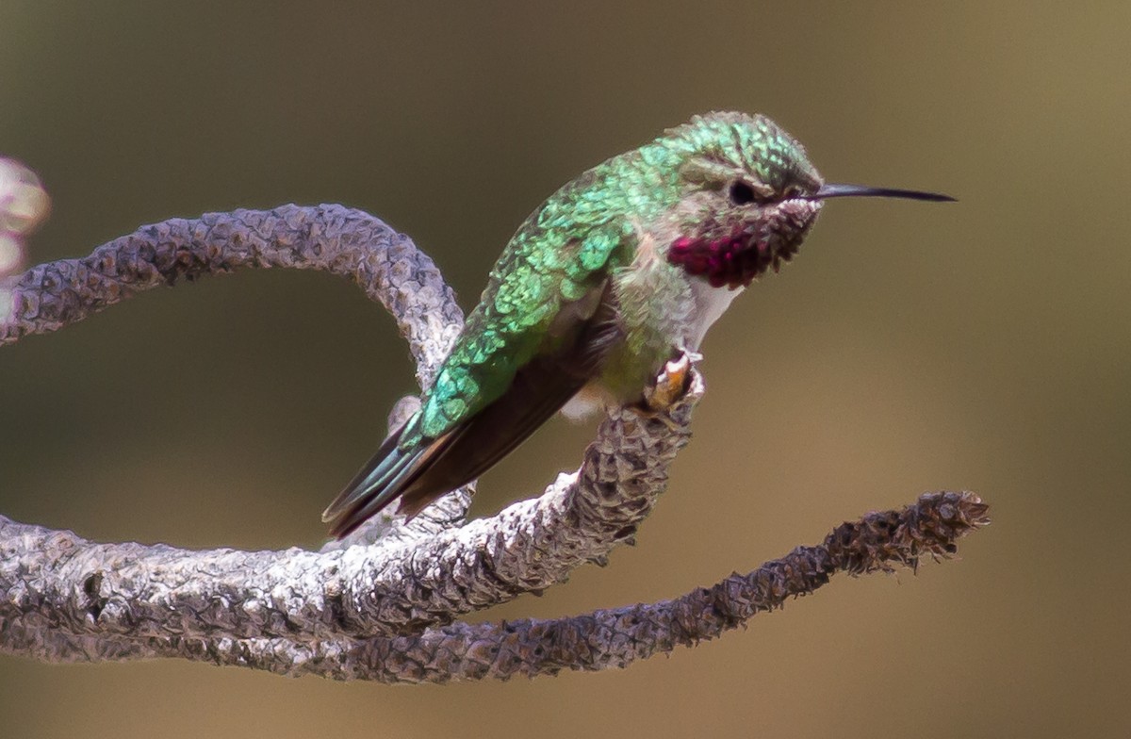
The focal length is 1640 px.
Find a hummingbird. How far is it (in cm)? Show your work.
Position in the image: (603, 298)
Edge pixels: (327, 519), (793, 139)
Size in pixels = sqrt((793 - 327)^2 + (519 - 139)^2) = 601 px
Actual size ≈ 7.3 cm
Distance from the camera = focal length * actual size / size in pixels = 1640 * 7.3 / 601 = 19.9 cm
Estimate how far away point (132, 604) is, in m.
0.221
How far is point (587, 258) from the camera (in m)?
0.196
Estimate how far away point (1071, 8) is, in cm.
25.7
